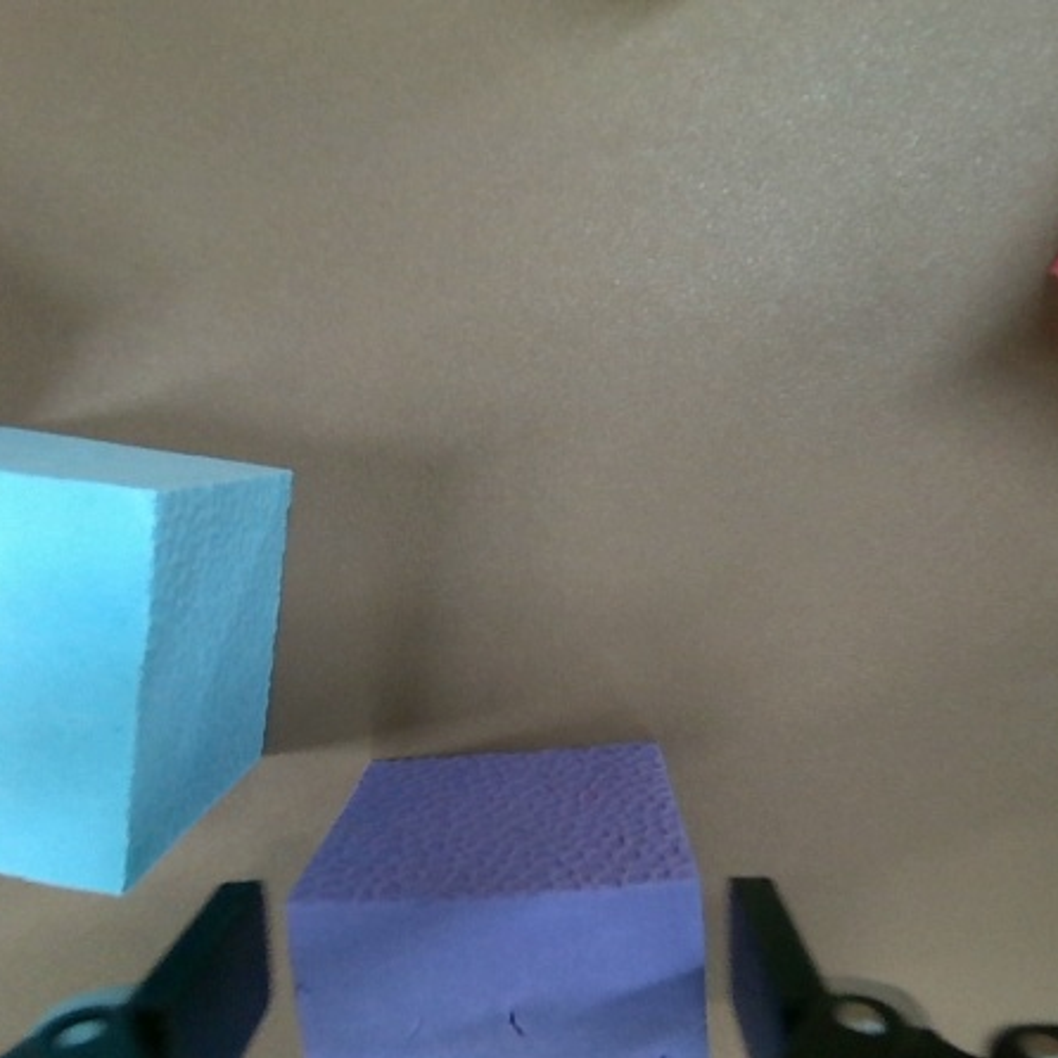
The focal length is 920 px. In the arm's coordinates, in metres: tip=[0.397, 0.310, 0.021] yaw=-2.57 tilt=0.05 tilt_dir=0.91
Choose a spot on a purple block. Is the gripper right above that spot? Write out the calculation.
Purple block: at (499, 952)
Spot straight below the gripper: (498, 907)
Gap right in the image ≈ 0.005 m
Gap up in the image ≈ 0.013 m, after correcting for the viewing angle (in raw pixels, the point is below the landing spot)
Image right, in the arm's axes = (cos(yaw), sin(yaw)) = (cos(-2.57), sin(-2.57)) = (-0.841, -0.541)
Image up, in the arm's axes = (-sin(yaw), cos(yaw)) = (0.541, -0.841)
Move = gap right · image right + gap up · image up = 0.005 · (-0.841, -0.541) + 0.013 · (0.541, -0.841) = (0.003, -0.014) m
Target = tip + move = (0.397, 0.310) + (0.003, -0.014) = (0.400, 0.296) m
Length of the move = √(0.003² + (-0.014)²) = 0.014 m
Lined up (within 0.02 m)? 0.014 < 0.02, so yes
